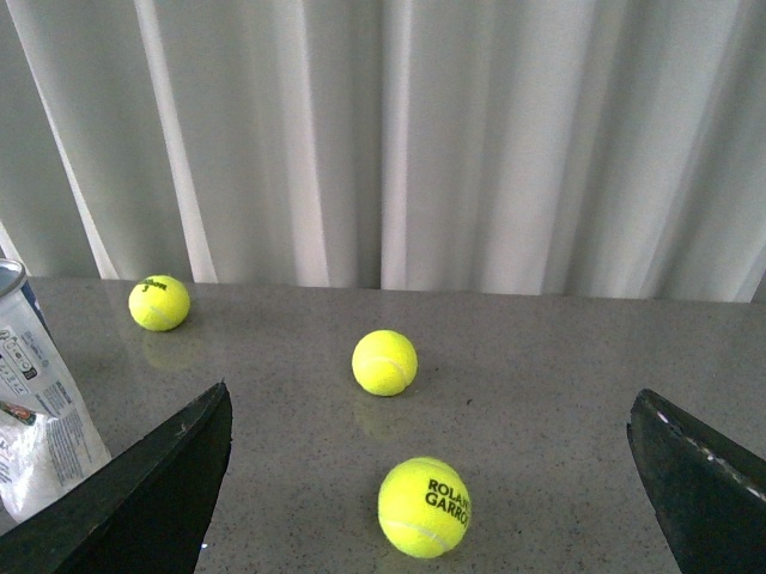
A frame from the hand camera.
According to the wrist camera, the ball at (424, 501) sits relative to the claw's center line at 22.3 centimetres down.
For alignment with the ball at (424, 501), the direction of travel is right.
Projected onto the approach axis, the distance from the fingertips to the ball at (424, 501) comes to 13.8 centimetres.
